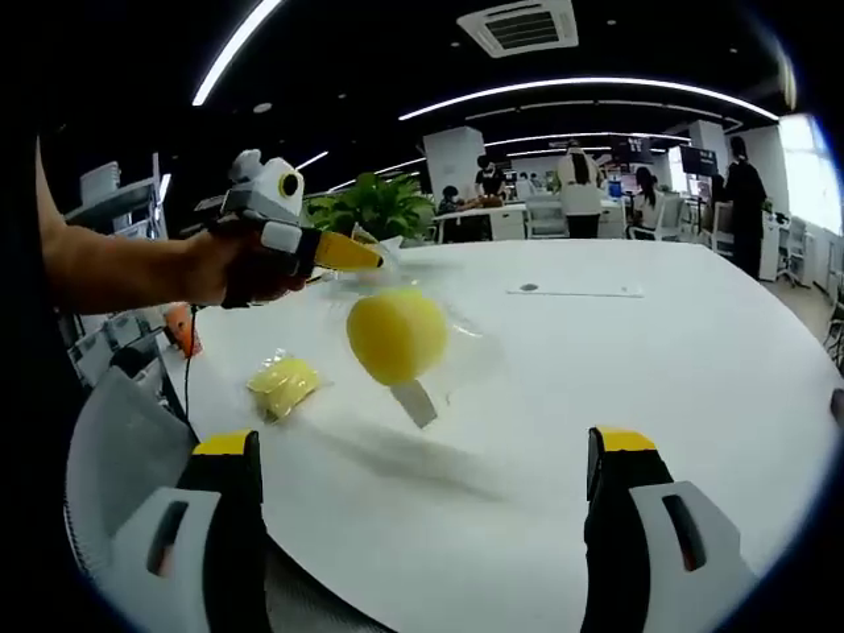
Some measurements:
**If a pointer moved straight across the picture from right to left, would it pass the pale yellow bagged block at pixel x=284, y=383 before the white worktop at pixel x=634, y=383?
(A) yes
(B) no**
B

**In a depth map where nearer surfaces are rendered brighter, which of the yellow ball at pixel x=394, y=335 or the pale yellow bagged block at pixel x=284, y=383 would appear brighter?
(A) the yellow ball
(B) the pale yellow bagged block**
A

**If a push sent the white worktop at pixel x=634, y=383 sliding toward the yellow ball at pixel x=394, y=335, which direction would it head from the camera's viewpoint, right or left?
(A) right
(B) left**
B

